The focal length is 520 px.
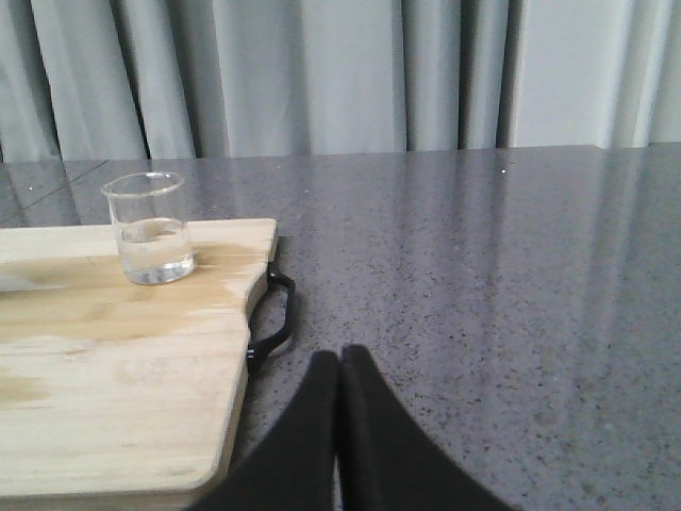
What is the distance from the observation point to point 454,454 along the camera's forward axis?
0.707 feet

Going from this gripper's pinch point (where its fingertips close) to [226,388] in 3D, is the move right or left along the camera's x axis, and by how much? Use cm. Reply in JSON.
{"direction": "left", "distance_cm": 5.3}

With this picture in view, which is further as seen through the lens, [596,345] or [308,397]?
[596,345]

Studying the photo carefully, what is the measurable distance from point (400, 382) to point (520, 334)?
0.08 m

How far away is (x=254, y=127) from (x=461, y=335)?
0.51 m

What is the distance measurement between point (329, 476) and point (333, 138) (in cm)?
68.9

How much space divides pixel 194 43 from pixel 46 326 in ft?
1.67

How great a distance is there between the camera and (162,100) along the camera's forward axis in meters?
0.70

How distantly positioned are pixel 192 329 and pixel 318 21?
1.707ft

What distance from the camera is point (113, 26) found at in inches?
26.90

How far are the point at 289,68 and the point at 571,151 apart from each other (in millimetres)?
389

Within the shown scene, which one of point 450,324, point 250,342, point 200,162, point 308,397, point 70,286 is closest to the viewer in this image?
point 308,397

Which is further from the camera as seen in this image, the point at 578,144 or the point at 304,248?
the point at 578,144

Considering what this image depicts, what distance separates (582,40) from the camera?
67.1cm

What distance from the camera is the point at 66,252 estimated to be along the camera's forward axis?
0.39 metres

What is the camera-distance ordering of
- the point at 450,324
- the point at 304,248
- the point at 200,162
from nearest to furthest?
the point at 450,324
the point at 304,248
the point at 200,162

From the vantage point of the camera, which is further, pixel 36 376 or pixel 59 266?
pixel 59 266

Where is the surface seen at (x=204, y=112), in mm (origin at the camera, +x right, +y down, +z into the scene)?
(-193, -183, 725)

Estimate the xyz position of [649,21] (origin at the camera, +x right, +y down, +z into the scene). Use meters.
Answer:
(0.379, -0.277, 0.653)

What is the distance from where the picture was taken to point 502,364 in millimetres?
270

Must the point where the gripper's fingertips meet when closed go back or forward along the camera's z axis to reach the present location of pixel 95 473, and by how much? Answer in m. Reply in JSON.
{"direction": "forward", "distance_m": 0.072}

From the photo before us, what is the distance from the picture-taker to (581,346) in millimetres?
283

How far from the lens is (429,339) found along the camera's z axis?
295 millimetres

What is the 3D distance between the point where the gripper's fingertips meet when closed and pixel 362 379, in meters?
0.02

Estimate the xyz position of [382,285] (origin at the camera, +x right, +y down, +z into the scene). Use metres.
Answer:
(0.026, 0.029, 0.358)

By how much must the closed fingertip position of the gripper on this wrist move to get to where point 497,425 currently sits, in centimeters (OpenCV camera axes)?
(6.6, 4.7, 11.3)

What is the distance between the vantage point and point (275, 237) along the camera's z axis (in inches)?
16.03
